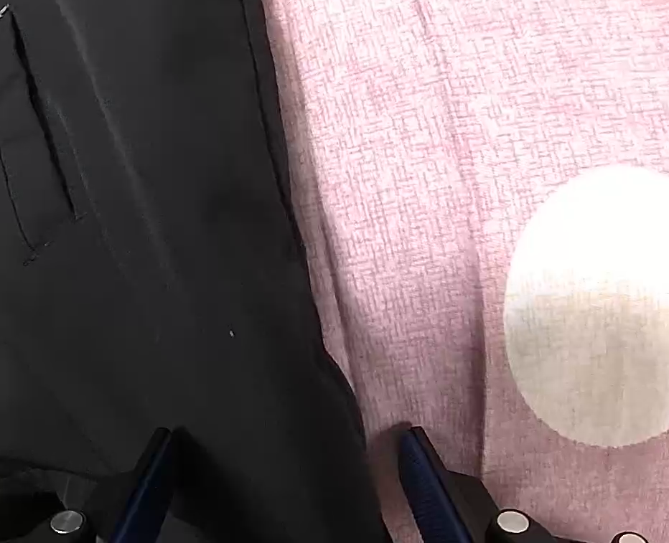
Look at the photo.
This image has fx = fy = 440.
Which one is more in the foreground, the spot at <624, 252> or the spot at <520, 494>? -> the spot at <624, 252>
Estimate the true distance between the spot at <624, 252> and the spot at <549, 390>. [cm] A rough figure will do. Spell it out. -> four centimetres
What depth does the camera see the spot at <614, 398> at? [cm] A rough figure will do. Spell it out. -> nine centimetres
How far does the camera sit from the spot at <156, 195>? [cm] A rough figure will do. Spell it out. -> twelve centimetres
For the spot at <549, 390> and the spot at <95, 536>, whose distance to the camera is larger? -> the spot at <549, 390>
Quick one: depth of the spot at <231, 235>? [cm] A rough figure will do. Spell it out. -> thirteen centimetres
